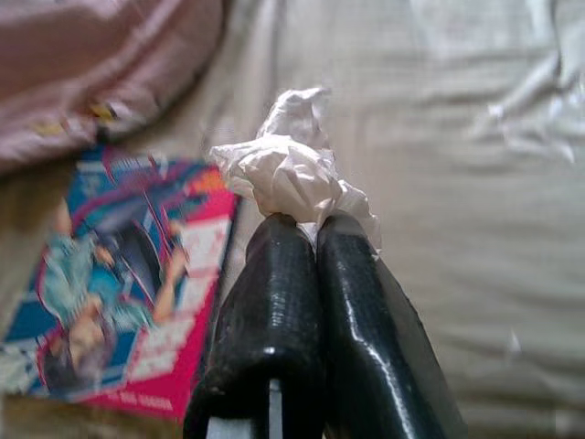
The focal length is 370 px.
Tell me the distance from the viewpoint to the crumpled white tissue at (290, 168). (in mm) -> around 92 millimetres
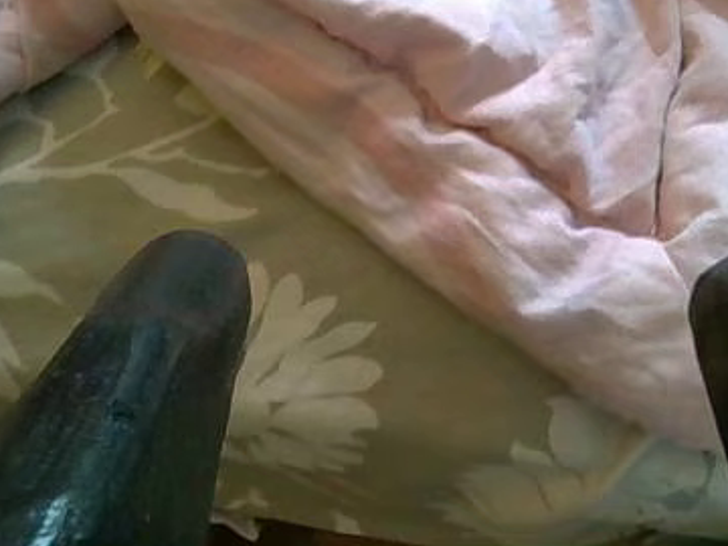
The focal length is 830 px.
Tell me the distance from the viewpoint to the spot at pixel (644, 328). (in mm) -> around 207 millimetres
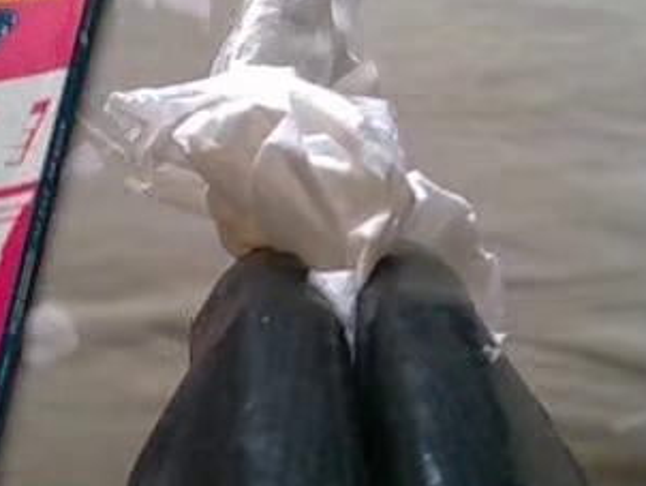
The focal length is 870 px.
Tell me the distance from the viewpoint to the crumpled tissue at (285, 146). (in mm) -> around 89 millimetres
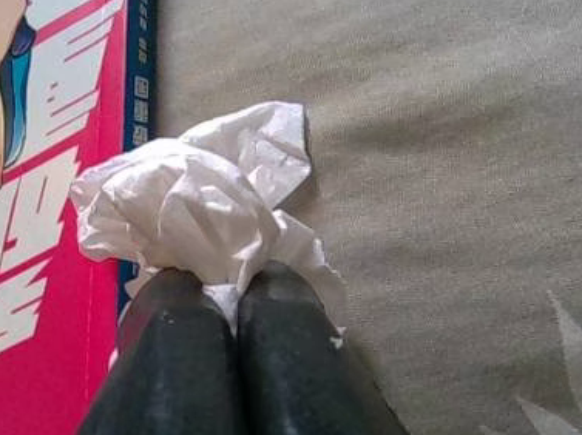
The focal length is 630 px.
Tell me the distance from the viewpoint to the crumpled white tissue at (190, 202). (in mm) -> around 112 millimetres
